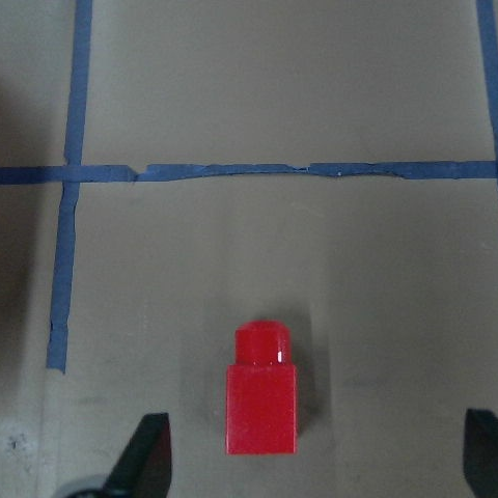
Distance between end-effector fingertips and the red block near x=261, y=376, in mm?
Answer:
55mm
